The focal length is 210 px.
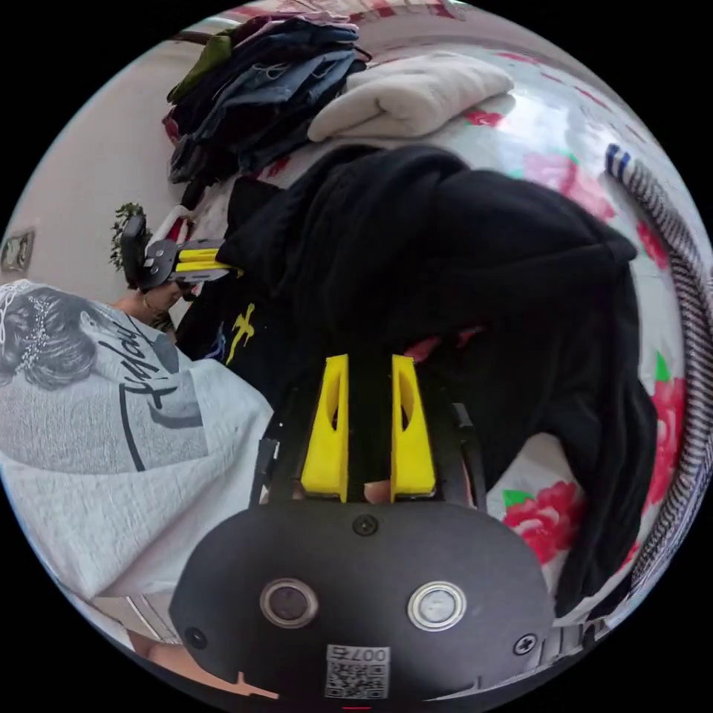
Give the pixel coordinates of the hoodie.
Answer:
[460, 245]

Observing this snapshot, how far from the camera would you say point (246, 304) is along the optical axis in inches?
10.00

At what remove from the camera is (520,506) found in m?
0.124

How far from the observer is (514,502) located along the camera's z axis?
0.419 ft
